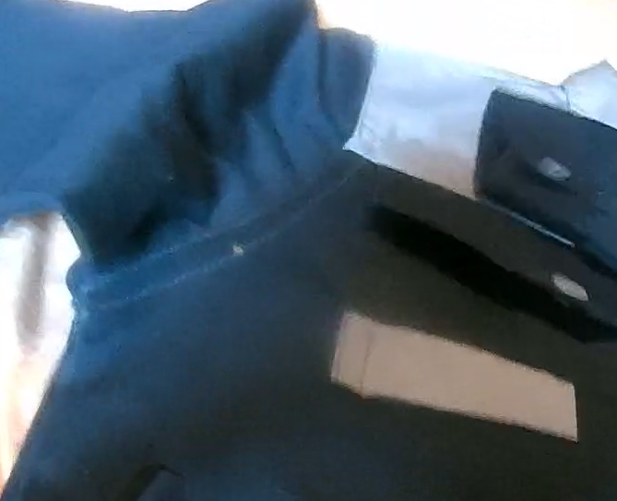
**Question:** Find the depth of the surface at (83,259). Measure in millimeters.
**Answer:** 174 millimeters.

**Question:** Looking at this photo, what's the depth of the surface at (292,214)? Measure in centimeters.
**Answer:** 23.2 centimeters.

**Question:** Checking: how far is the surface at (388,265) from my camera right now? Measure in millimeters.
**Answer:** 220 millimeters.

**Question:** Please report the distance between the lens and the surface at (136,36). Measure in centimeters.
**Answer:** 28.0 centimeters.

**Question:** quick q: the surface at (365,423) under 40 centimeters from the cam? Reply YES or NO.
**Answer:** YES.

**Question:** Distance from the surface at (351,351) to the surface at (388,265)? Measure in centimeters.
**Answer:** 4.5 centimeters.

